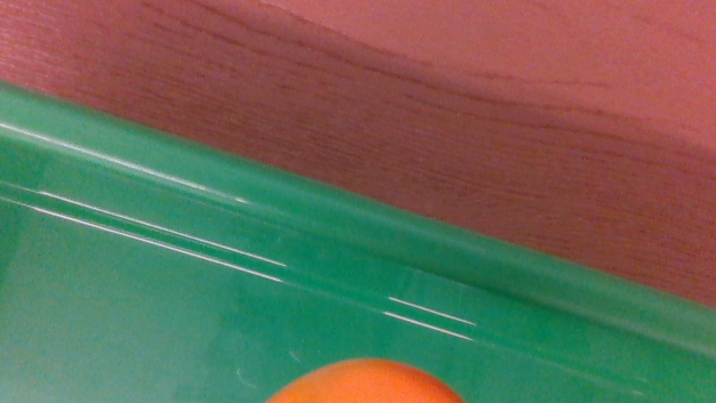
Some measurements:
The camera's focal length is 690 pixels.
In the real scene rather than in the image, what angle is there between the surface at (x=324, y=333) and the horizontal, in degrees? 1°
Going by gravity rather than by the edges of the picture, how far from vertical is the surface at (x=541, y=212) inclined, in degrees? 90°
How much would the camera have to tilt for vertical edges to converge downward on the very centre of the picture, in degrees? 3°
